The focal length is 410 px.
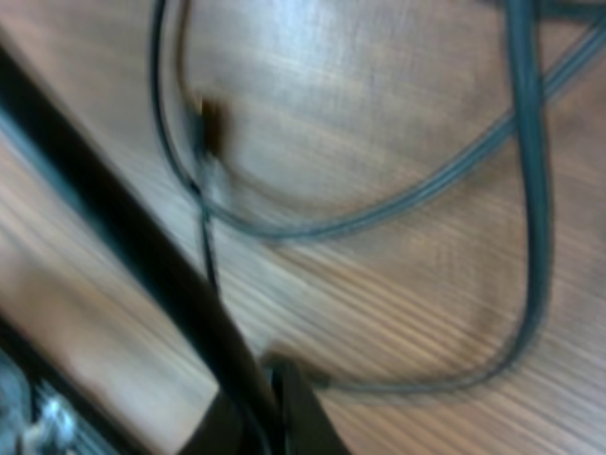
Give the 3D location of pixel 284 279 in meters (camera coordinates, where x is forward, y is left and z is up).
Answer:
(0.190, 0.009, -0.024)

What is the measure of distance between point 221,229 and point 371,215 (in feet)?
0.26

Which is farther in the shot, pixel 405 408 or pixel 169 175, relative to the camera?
pixel 169 175

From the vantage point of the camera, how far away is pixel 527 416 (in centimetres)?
15.4

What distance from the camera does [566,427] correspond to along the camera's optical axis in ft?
0.49

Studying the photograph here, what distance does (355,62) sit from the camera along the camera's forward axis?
0.15 metres

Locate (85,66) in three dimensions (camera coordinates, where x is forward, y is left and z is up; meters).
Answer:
(0.218, 0.122, 0.090)

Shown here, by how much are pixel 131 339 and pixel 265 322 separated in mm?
120

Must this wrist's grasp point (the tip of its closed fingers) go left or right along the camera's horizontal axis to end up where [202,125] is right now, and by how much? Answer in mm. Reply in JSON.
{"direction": "left", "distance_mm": 39}

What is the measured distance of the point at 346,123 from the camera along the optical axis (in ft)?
0.51

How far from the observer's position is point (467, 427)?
0.17 m

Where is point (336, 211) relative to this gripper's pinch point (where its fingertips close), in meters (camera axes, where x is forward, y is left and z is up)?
(0.074, -0.021, 0.041)

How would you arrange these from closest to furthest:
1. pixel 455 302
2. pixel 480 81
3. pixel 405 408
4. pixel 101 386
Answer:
pixel 480 81
pixel 455 302
pixel 405 408
pixel 101 386

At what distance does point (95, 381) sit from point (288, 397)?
0.30 m

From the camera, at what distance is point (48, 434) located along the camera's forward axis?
315mm

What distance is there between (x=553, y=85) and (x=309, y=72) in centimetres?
8.0

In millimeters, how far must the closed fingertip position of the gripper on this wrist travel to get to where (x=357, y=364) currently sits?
98

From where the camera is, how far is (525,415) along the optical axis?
0.15 meters

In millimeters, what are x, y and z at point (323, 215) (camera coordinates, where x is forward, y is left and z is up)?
(171, -8, 5)

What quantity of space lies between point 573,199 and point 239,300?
5.75 inches

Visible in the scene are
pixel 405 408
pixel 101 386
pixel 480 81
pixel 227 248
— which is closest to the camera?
pixel 480 81

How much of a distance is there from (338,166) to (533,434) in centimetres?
12.1

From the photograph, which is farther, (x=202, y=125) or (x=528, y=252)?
(x=202, y=125)

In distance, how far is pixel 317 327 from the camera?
18.9 centimetres

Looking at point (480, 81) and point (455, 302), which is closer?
point (480, 81)

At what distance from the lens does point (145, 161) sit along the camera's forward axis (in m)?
0.21

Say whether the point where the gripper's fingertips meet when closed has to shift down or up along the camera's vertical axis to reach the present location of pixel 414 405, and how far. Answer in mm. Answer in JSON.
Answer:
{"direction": "down", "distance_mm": 39}
